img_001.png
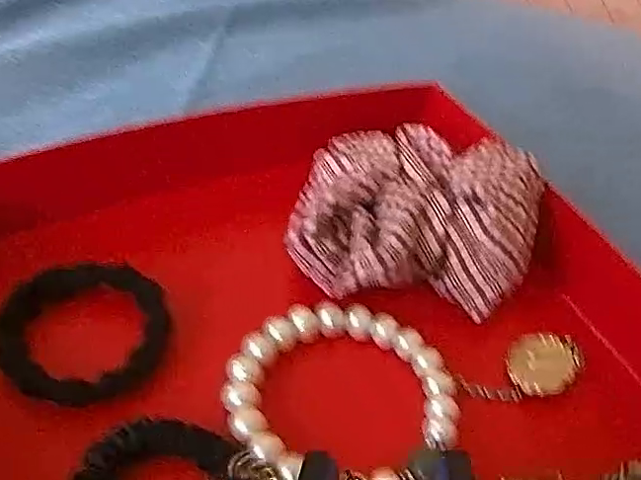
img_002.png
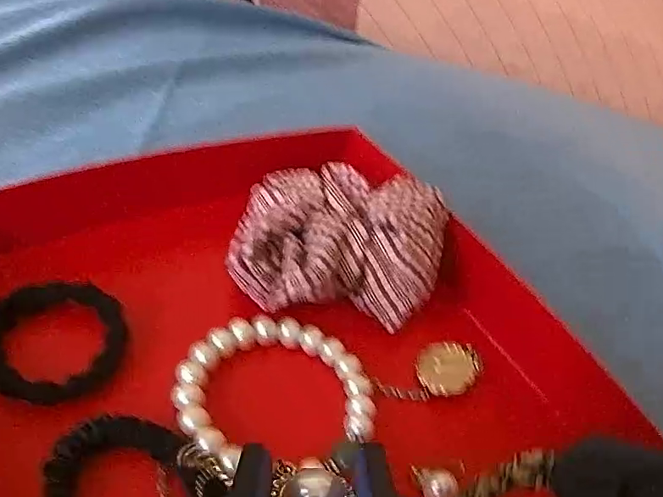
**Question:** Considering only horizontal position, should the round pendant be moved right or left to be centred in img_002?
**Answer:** Left

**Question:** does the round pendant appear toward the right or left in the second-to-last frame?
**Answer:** Right

